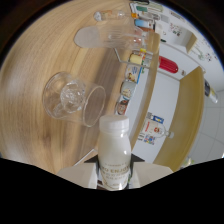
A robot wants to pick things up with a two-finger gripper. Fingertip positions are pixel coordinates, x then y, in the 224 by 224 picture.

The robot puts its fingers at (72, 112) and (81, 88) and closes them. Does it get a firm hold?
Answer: No

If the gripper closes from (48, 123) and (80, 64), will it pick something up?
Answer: No

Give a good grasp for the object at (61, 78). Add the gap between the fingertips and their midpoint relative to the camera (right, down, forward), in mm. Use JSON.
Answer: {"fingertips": [[68, 127], [87, 74]], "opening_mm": 86, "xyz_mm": [-53, -18, 122]}

